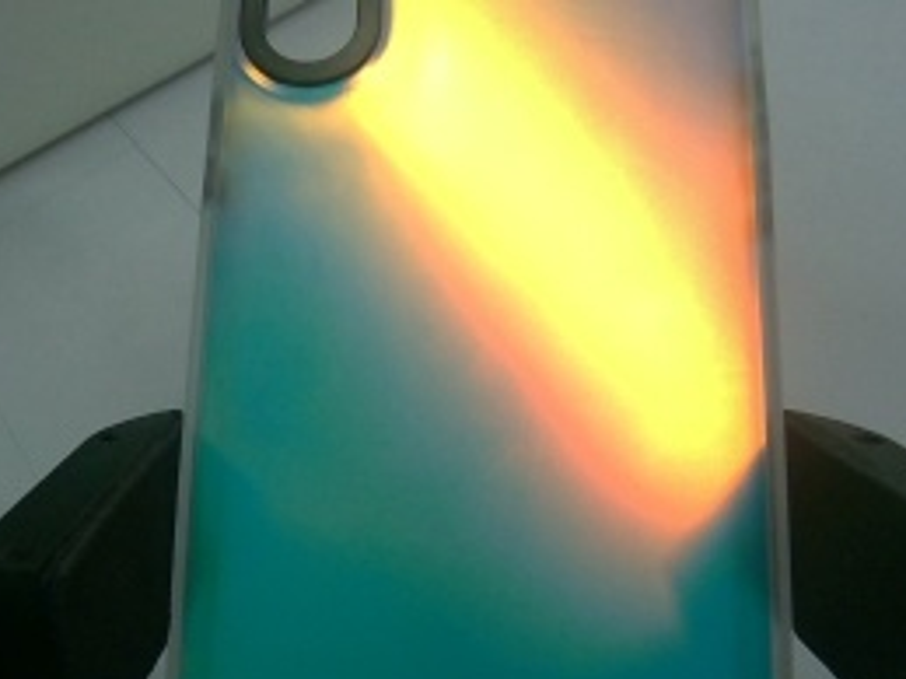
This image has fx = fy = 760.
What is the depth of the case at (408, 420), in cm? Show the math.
Actual span ~ 6.3 cm
Edge pixels: (187, 420), (778, 420)
Span in pixels = 778 - 187 = 591 px
Distance = focal length * actual span / span in pixels = 760 * 6.3 / 591 = 8.1 cm
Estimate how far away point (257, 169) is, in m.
0.085
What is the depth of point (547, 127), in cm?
8.6
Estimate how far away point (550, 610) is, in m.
0.078
